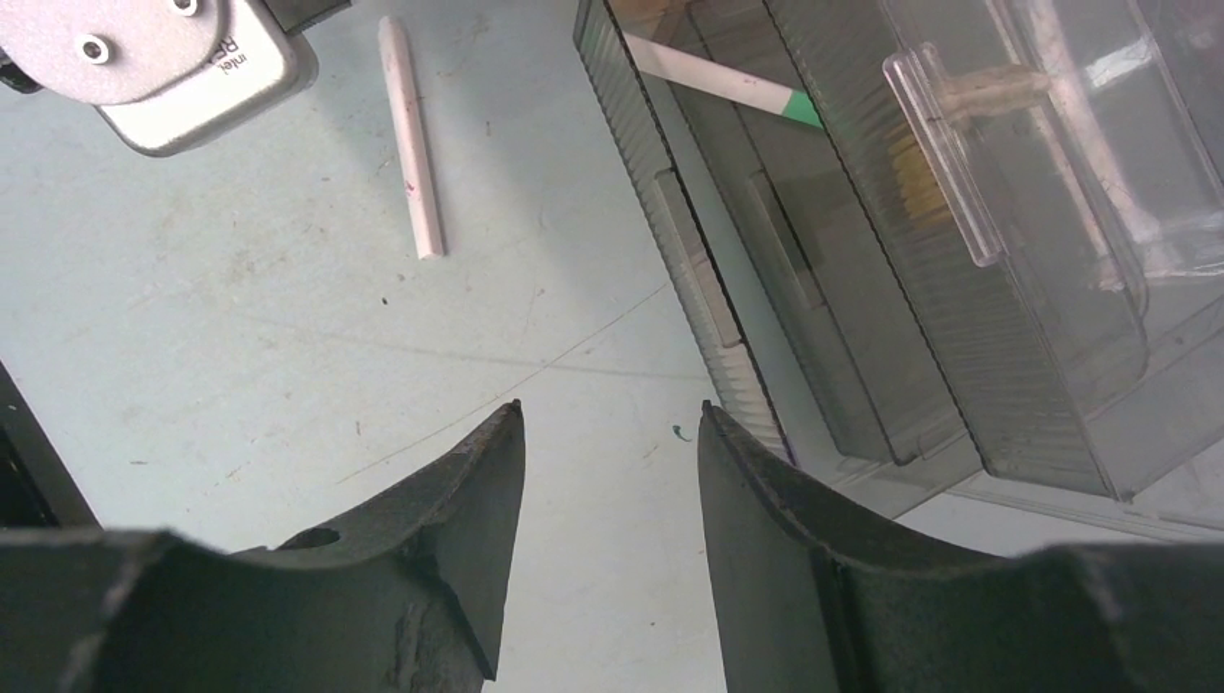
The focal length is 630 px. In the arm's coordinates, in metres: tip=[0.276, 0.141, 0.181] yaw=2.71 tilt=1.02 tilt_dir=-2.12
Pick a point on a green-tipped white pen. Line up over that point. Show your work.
Green-tipped white pen: pixel (722, 80)
Where the gripper would land: (547, 417)
Error right in the image ≈ 0.069 m
Error up in the image ≈ 0.147 m
Image right, in the arm's axes = (cos(yaw), sin(yaw)) = (cos(2.71), sin(2.71)) = (-0.908, 0.418)
Image up, in the arm's axes = (-sin(yaw), cos(yaw)) = (-0.418, -0.908)
Move = error right × image right + error up × image up = 0.069 × (-0.908, 0.418) + 0.147 × (-0.418, -0.908) = (-0.124, -0.105) m
Target = tip + move = (0.276, 0.141) + (-0.124, -0.105) = (0.152, 0.036) m
Distance to move = √((-0.124)² + (-0.105)²) = 0.162 m
Lined up already (within 0.02 m)? 0.162 ≥ 0.02, so no
